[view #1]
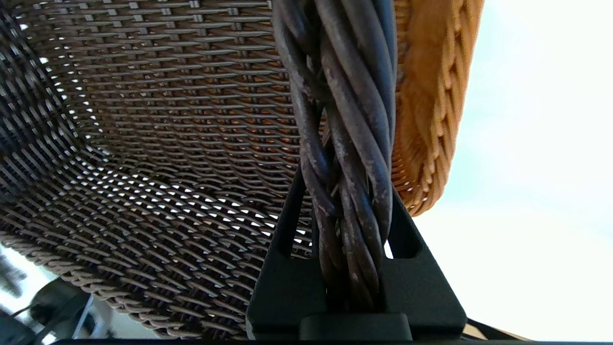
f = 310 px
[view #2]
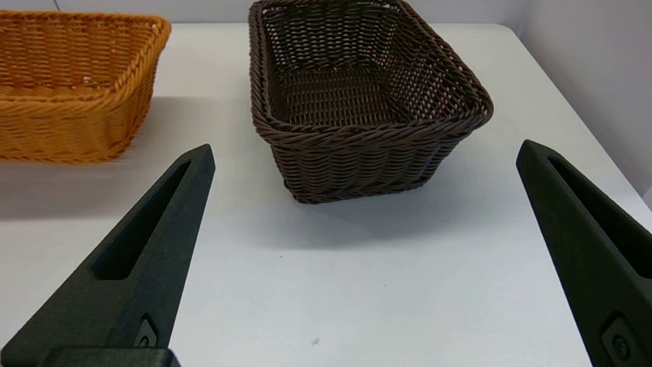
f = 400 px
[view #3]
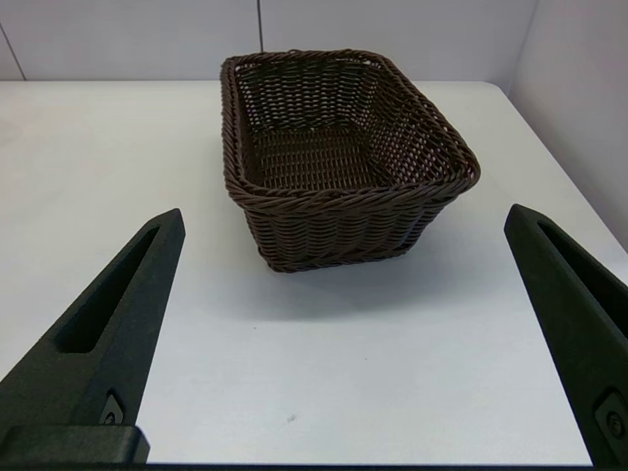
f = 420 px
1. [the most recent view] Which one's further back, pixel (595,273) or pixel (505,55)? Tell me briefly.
Measured from the camera, the farther of pixel (595,273) and pixel (505,55) is pixel (505,55).
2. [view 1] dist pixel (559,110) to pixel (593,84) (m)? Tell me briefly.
The direct distance between pixel (559,110) and pixel (593,84) works out to 0.026 m.
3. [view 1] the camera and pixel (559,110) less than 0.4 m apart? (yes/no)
Yes.
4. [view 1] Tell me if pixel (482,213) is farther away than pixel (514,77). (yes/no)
Yes.
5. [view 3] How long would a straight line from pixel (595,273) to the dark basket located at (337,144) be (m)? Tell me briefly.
As the crow flies, pixel (595,273) to the dark basket located at (337,144) is 0.439 m.
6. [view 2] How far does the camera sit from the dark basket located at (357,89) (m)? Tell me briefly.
From the lens, the dark basket located at (357,89) is about 0.499 m away.
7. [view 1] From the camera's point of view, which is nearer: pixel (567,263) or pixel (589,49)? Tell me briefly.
The nearer to the camera, of pixel (567,263) and pixel (589,49), is pixel (589,49).
